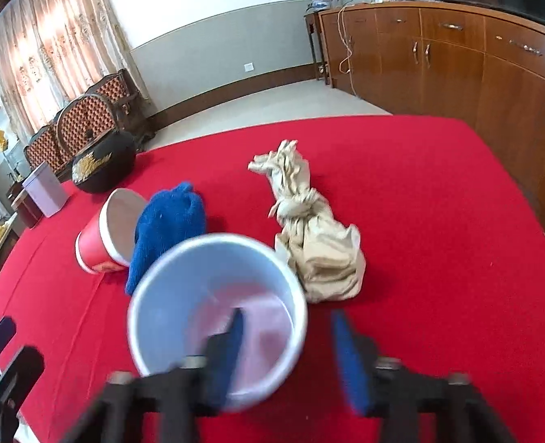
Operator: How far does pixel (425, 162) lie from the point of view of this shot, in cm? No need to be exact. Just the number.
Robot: 22
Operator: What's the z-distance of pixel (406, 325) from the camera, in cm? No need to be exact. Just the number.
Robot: 12
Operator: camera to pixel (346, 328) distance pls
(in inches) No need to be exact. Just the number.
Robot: 4
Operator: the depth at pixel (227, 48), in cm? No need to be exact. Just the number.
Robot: 201
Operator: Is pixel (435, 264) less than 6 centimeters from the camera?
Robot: no
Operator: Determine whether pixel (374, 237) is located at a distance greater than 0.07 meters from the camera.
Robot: yes
